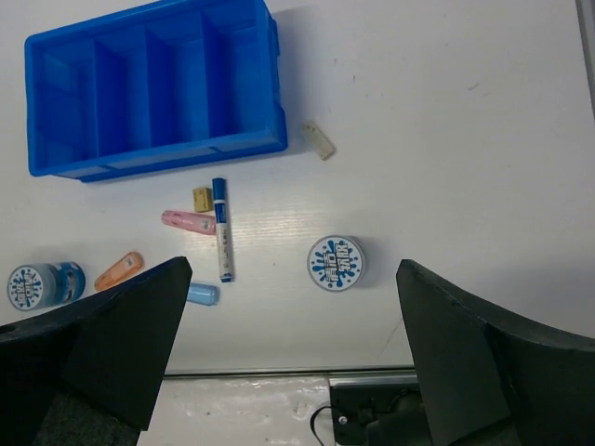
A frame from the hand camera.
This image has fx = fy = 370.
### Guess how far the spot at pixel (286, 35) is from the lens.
About 50.4 cm

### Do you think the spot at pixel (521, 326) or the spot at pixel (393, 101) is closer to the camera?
The spot at pixel (521, 326)

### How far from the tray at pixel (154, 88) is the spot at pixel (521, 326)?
About 52.1 cm

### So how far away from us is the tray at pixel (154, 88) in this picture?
About 48.9 cm

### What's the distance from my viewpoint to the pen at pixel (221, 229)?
About 49.8 cm

